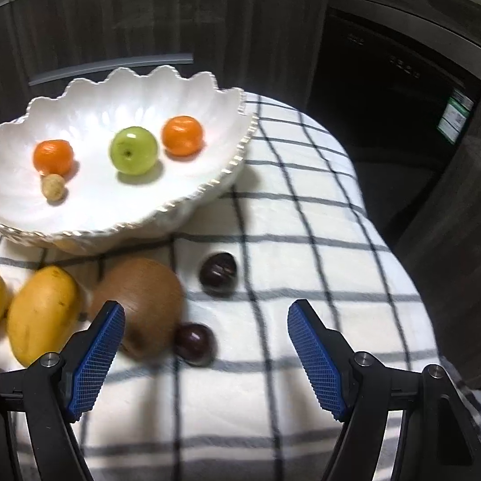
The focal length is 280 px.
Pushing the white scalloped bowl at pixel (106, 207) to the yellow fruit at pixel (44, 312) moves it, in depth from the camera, closer
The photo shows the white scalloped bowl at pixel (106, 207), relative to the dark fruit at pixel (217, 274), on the left.
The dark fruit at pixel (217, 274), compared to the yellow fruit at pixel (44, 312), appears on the right side in the image.
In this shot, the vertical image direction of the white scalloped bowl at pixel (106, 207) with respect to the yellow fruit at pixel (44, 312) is up.
